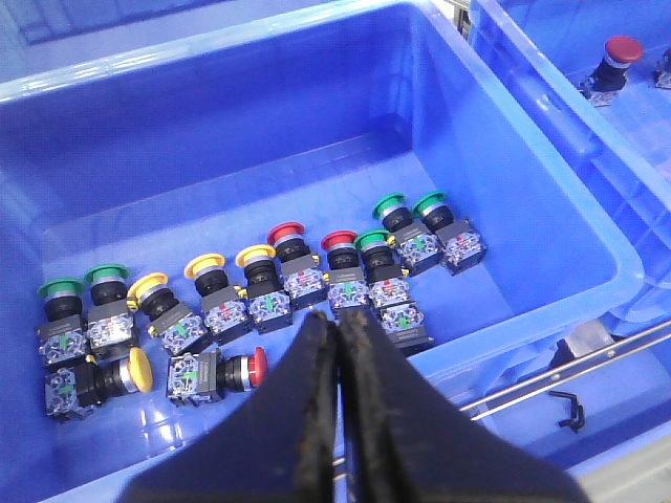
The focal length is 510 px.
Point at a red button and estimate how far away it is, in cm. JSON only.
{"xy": [625, 49], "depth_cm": 55.0}
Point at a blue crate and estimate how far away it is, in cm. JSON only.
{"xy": [152, 157], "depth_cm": 49.7}
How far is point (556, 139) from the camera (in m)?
0.41
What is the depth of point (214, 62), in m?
0.44
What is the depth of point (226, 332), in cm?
44.0
